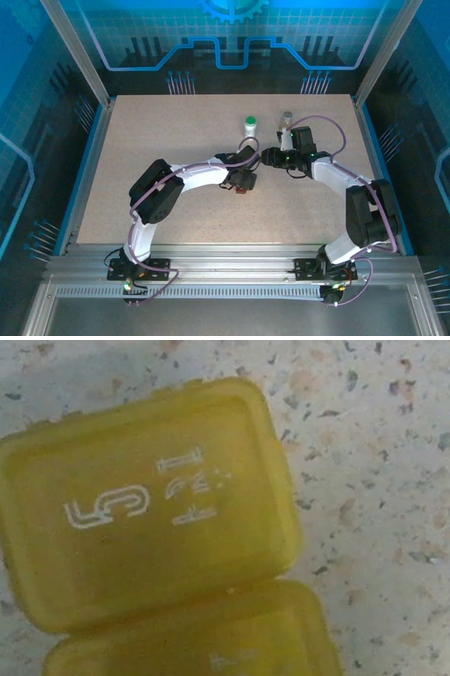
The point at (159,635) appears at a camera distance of 8.0cm.
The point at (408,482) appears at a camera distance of 10.9cm.
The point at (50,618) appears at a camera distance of 7.9cm.
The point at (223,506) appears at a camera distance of 8.2cm.
